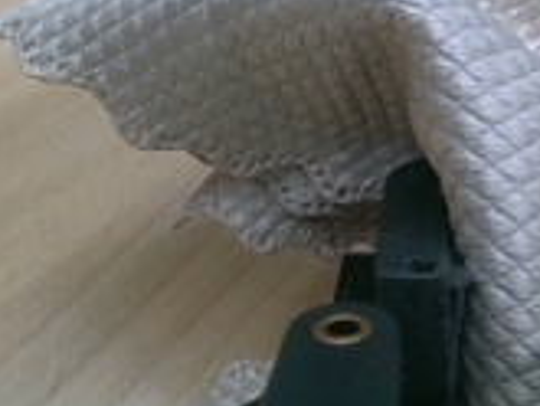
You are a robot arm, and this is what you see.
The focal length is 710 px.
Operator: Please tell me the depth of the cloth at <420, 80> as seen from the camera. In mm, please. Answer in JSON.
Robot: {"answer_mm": 84}
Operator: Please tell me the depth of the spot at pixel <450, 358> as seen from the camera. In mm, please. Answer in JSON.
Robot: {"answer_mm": 76}
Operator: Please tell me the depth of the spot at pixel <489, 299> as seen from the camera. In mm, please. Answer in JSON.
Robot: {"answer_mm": 79}
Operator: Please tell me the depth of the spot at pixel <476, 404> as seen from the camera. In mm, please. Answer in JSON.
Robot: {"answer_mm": 81}
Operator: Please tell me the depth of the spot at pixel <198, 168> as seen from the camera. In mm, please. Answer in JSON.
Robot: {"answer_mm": 176}
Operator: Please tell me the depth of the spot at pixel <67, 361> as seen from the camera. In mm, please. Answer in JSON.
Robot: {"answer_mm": 152}
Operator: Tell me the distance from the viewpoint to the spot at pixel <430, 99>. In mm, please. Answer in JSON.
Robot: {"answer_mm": 83}
